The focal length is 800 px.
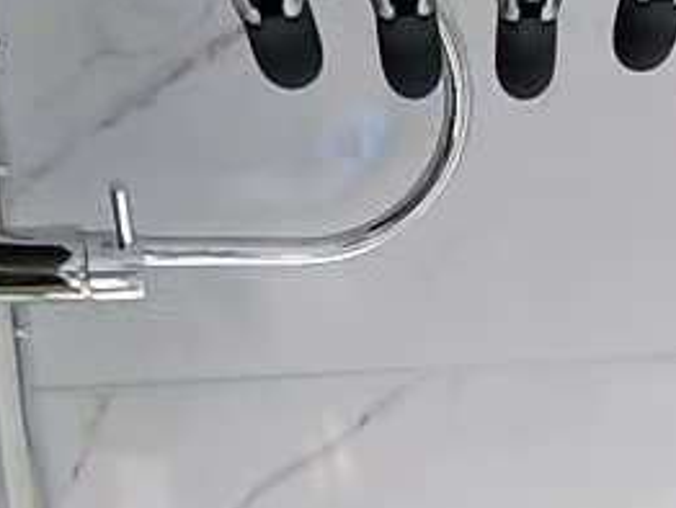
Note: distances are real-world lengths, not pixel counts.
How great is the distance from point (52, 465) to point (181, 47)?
33.9 cm

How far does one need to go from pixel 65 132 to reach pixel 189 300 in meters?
0.146

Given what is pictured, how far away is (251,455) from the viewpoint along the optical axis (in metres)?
0.710

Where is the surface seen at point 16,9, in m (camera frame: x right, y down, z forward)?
(-0.206, -0.161, 0.621)

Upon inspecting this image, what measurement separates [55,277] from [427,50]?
0.422 metres

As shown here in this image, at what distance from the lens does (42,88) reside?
63.4 cm

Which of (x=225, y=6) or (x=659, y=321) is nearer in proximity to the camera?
(x=225, y=6)

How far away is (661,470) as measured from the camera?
30.13 inches

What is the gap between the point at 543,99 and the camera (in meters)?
0.670

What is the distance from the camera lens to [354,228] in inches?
26.61

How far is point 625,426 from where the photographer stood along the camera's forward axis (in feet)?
2.454

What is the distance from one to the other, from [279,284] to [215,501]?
19.9 cm

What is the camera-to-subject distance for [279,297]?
683mm

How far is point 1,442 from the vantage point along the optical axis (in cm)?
67.5

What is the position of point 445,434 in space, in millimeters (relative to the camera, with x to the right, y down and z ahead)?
(95, 166, 727)

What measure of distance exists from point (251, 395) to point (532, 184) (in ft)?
0.977

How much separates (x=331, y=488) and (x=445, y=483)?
0.342ft

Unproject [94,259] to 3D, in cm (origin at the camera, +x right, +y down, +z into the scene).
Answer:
(-14.0, 0.5, 52.7)

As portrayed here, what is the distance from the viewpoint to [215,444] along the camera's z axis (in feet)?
2.308
